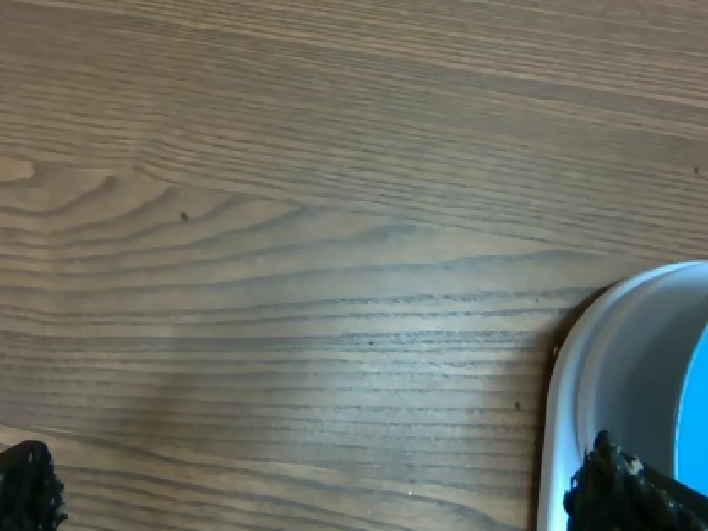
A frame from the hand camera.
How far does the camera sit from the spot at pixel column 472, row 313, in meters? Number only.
0.261
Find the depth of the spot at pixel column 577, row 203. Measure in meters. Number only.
0.283
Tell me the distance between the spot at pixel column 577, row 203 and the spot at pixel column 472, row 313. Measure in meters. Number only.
0.081
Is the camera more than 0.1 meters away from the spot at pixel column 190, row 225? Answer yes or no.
yes
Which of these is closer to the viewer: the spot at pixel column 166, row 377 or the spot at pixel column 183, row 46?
spot at pixel column 166, row 377
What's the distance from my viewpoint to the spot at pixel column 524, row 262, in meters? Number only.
0.271
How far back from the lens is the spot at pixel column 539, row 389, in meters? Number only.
0.255
